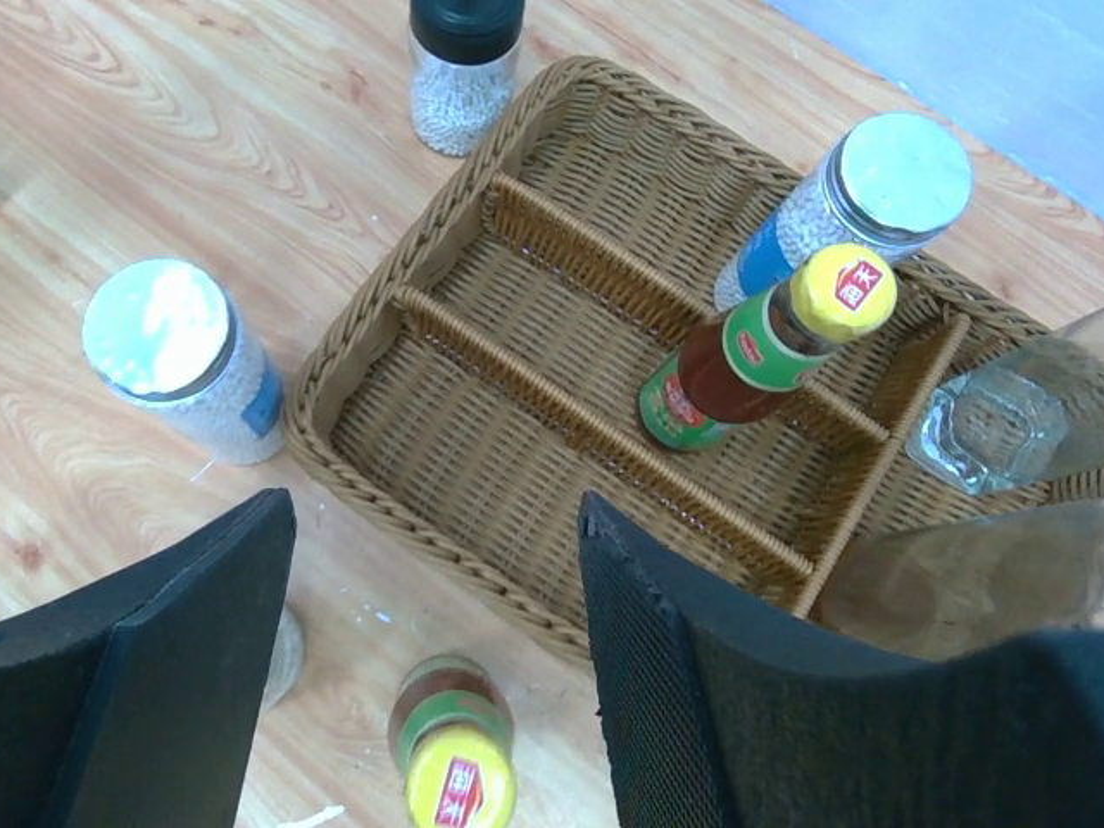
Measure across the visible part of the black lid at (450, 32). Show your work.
Actual span ≈ 5.7 cm
Opposite edges: (413, 32), (520, 32)
Span in the image = 520 - 413 = 107 px
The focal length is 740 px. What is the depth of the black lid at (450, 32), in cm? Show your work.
Depth = focal length · actual span / span in the image = 740 · 5.7 / 107 = 39.4 cm
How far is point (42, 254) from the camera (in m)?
0.454
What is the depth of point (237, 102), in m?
0.486
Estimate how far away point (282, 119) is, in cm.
48.4
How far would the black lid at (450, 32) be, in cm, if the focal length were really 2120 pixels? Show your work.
Depth = focal length · actual span / span in the image = 2120 · 5.7 / 107 = 112.9 cm
